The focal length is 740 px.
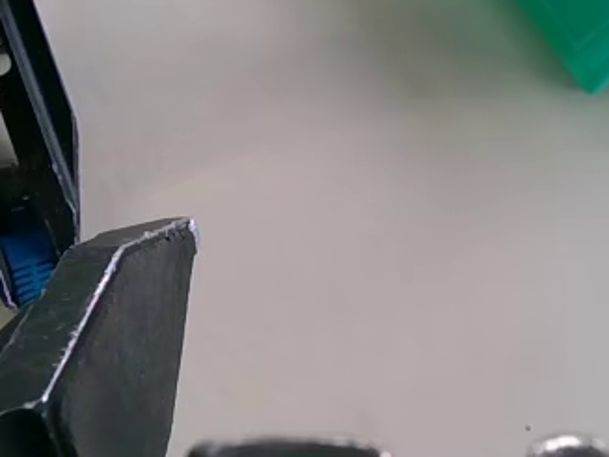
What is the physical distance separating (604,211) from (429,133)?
62mm

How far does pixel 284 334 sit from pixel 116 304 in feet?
0.405

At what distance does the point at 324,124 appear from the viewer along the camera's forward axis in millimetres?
232

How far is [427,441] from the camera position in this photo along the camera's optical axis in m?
0.186

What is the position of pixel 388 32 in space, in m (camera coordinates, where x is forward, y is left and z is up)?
(0.257, -0.030, 0.069)

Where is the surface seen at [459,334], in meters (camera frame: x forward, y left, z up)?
(0.202, -0.043, -0.030)

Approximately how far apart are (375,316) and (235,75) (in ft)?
0.297

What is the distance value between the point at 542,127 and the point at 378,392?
11.4cm

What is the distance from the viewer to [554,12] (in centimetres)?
23.4

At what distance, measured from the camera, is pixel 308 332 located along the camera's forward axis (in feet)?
0.644

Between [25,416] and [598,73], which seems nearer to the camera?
[25,416]

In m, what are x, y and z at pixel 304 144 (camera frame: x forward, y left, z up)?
(0.227, 0.000, 0.026)

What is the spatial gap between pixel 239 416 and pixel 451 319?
0.064 m

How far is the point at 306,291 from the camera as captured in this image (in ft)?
0.664

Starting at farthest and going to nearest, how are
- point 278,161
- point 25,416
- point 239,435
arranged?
point 278,161 → point 239,435 → point 25,416

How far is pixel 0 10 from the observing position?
7.08 inches

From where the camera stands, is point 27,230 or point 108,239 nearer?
point 108,239

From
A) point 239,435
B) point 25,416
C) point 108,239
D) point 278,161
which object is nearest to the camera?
point 25,416

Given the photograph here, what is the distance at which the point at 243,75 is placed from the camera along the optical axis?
0.778 feet

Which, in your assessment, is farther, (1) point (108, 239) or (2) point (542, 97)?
(2) point (542, 97)

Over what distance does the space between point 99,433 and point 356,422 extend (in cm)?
12.5

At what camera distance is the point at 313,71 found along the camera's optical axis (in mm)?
243

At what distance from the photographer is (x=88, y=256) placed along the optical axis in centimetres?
8.1
